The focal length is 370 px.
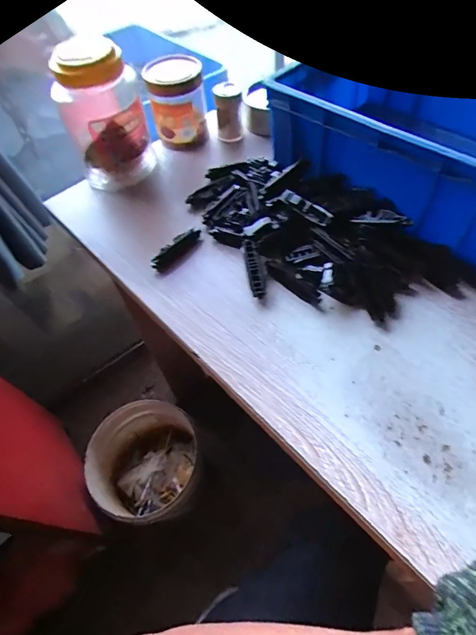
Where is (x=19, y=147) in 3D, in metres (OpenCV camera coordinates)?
(-0.512, -0.399, 0.871)

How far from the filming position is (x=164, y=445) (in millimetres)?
1049

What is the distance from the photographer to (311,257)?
1.479ft

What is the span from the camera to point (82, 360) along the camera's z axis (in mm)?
1210

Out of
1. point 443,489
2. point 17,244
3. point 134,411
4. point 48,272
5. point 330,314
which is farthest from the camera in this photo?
point 48,272

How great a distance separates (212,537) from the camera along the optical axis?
40.64 inches

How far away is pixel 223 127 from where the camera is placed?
1.985 ft

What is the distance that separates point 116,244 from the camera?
530 mm

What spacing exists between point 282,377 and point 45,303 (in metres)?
1.013

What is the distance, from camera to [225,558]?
1.020 metres

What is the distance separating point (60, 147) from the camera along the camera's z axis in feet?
3.536

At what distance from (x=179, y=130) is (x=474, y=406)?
0.546 metres

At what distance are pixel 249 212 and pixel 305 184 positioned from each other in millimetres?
90

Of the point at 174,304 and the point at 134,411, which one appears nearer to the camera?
the point at 174,304

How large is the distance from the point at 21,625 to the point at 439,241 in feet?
3.339

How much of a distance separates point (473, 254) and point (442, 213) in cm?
5.7

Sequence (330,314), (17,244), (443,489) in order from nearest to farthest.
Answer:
(443,489) < (330,314) < (17,244)

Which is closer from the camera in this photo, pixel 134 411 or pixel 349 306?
pixel 349 306

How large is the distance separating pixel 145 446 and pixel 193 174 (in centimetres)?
74.6

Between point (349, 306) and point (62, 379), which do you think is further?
point (62, 379)

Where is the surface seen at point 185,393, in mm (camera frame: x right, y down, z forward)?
(-159, 229, 1129)

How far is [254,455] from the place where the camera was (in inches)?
43.70

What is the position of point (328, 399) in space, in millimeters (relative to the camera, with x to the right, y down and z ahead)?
(88, 80, 364)
